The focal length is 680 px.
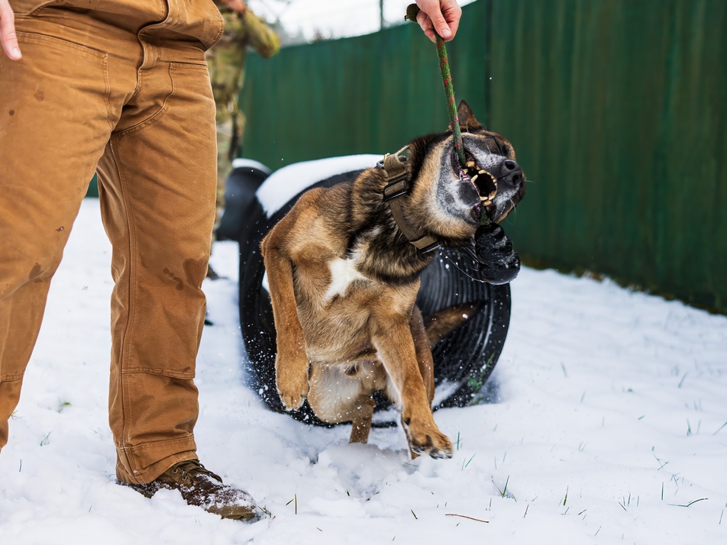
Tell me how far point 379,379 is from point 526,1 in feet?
17.4

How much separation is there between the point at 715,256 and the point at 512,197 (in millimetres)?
3408

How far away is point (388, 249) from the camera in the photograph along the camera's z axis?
2.58 metres

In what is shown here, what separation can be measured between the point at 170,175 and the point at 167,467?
88 centimetres

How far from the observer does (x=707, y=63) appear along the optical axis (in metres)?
5.16

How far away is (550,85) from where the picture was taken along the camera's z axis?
6736 millimetres

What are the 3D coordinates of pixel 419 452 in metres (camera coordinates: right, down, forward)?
(0.20, 0.63, 2.38)

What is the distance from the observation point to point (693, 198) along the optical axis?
5320 mm

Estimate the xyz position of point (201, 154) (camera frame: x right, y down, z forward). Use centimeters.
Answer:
(-49, -35, 202)

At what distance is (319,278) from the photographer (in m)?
2.69

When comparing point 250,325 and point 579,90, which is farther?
point 579,90

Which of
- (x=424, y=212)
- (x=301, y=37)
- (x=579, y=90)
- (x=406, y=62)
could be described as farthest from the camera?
(x=301, y=37)

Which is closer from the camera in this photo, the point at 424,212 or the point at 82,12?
the point at 82,12

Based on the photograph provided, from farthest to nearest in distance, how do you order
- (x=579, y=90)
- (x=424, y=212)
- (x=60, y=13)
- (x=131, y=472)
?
(x=579, y=90)
(x=424, y=212)
(x=131, y=472)
(x=60, y=13)

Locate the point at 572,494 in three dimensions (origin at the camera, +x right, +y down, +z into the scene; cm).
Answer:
(70, 74, 226)

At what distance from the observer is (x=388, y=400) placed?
343 centimetres

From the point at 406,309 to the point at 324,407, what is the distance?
67 cm

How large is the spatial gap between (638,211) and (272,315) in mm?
3713

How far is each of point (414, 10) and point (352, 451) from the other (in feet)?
5.53

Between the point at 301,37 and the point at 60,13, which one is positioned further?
the point at 301,37

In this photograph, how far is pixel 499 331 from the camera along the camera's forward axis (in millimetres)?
3373

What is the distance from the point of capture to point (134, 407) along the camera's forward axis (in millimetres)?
2019

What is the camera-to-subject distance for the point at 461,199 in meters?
2.47
